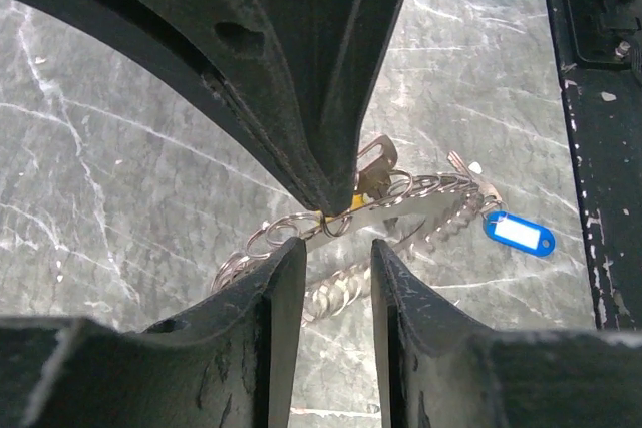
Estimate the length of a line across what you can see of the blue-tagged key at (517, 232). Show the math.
True size ≈ 5.0 cm
Endpoints: (485, 220), (554, 246)
Size in pixels = √((554 - 485)² + (246 - 220)²) = 74 px
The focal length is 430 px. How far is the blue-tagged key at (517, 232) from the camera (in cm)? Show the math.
Depth = focal length · true size / size in pixels = 430 · 5.0 / 74 = 29.1 cm
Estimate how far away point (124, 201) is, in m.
0.320
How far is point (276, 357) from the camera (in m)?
0.094
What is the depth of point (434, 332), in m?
0.072
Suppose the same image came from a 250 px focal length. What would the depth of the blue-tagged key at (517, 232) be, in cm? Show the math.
Depth = focal length · true size / size in pixels = 250 · 5.0 / 74 = 16.9 cm
